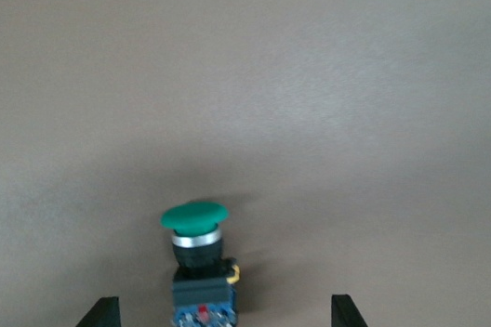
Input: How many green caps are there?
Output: One green cap.
Input: distance from camera to the button seen at (199, 274) (cm)? Just the number.
Output: 20.3
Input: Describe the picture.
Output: A push button with a green mushroom-shaped cap and a blue lower part sits on a plain greyish surface, with two dark gripper tips at the bottom edge.
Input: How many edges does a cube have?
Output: A cube has 12 edges.
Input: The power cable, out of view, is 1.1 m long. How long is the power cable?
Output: The power cable is 1.1 m long.
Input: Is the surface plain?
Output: Yes, it's plain.
